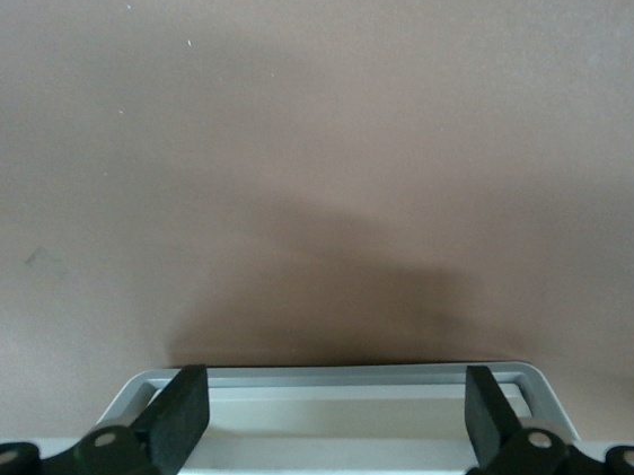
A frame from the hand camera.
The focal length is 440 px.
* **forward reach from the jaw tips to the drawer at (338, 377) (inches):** 5
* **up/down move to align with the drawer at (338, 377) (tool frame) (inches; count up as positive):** -2
